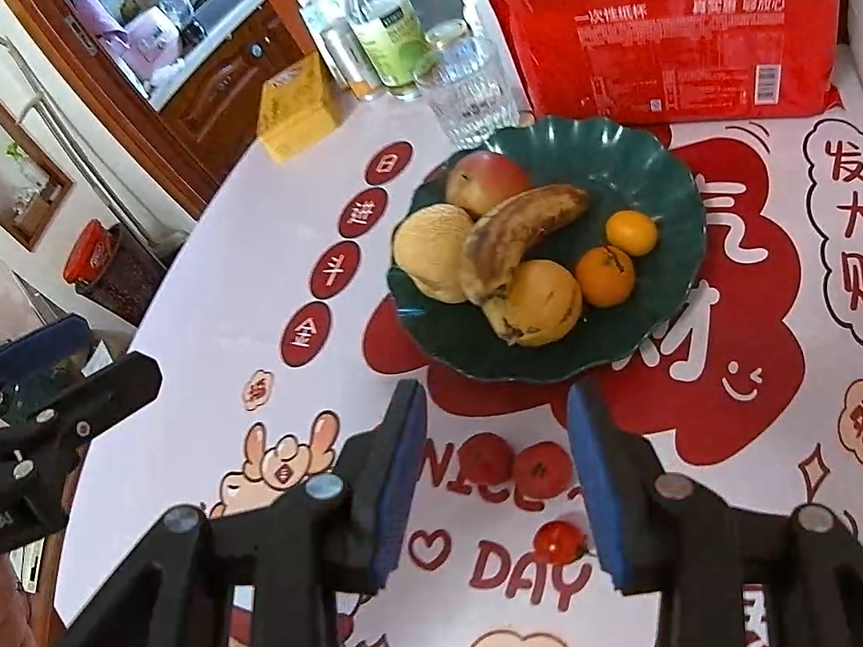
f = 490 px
### How wide is the small orange at column 607, row 276 from the gripper's point of view? Reply in plain English.
The true width of the small orange at column 607, row 276 is 3.7 centimeters.

### How far is the yellow box at column 296, row 103 from where the picture was taken? Reply in plain English.
Measured from the camera, the yellow box at column 296, row 103 is 56.7 centimeters away.

### Need depth of the green scalloped plate at column 616, row 164 from the camera. Reply in plain English.
In this image, the depth of the green scalloped plate at column 616, row 164 is roughly 37.9 centimeters.

### What's the depth to the small orange at column 607, row 276? Reply in plain English.
Along the camera's viewing axis, the small orange at column 607, row 276 is 30.1 centimeters out.

